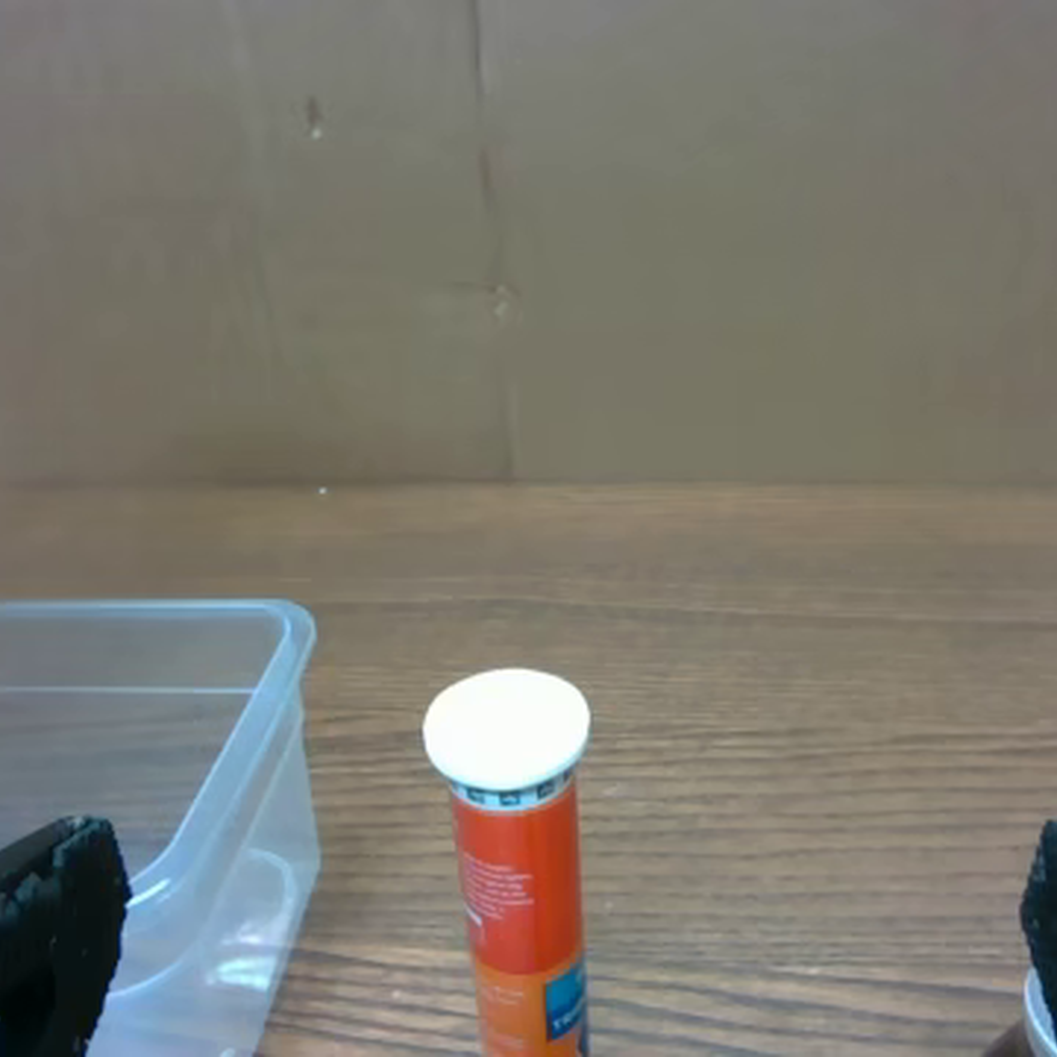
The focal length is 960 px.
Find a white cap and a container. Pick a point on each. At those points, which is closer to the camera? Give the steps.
White cap: at (506, 720), depth ≈ 19.8 cm
Container: at (51, 703), depth ≈ 34.1 cm
Comparison: 19.8 < 34.1
Closer: white cap
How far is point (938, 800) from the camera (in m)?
0.359
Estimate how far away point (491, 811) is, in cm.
18.9
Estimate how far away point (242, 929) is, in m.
0.267
